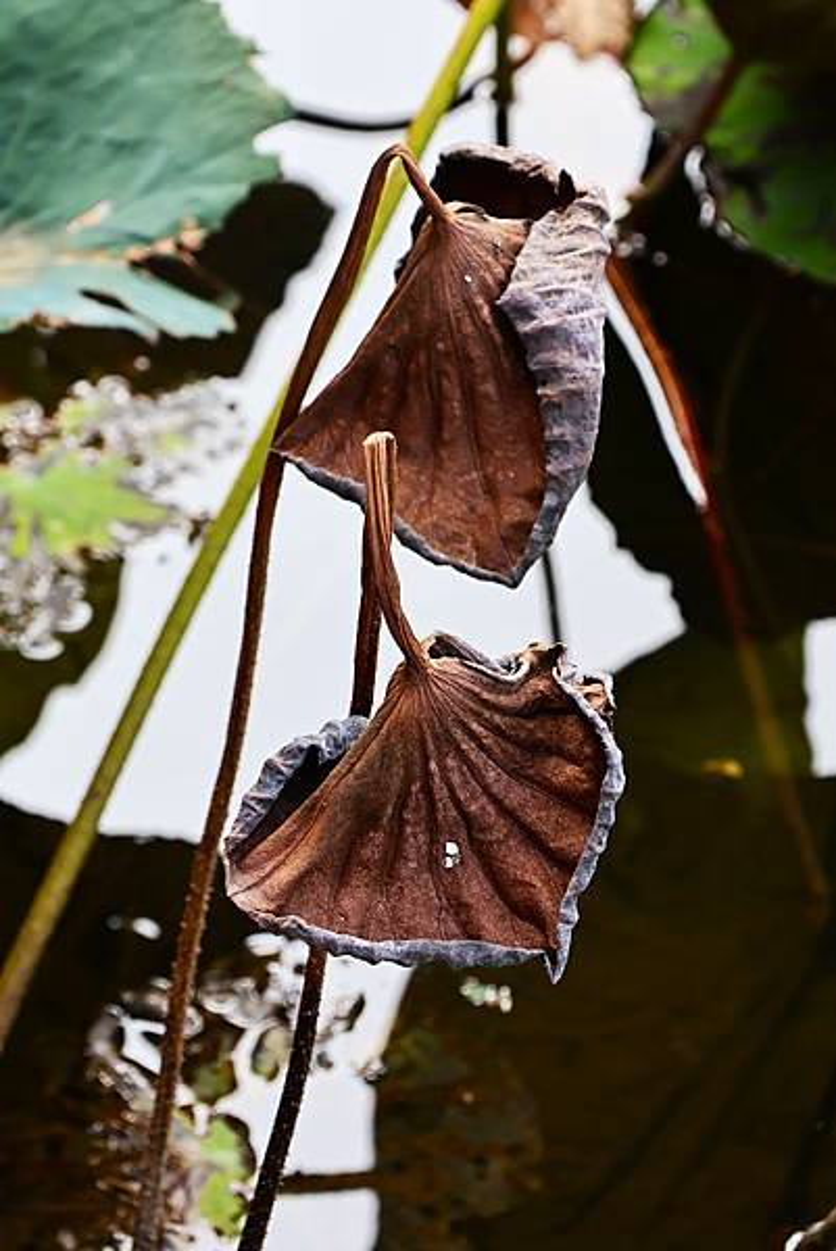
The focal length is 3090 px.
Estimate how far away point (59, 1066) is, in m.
1.560
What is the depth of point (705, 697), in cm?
190.6
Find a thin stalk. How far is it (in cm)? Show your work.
Location: (242, 687)
Edges: (134, 1237), (384, 153)
Size in the image = sqrt((384 - 134)^2 + (1237 - 153)^2) = 1112 px
Physical size ≈ 48.0 cm
Distance = focal length * physical size / size in the image = 3090 * 48.0 / 1112 = 133.4 cm
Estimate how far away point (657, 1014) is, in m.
1.645
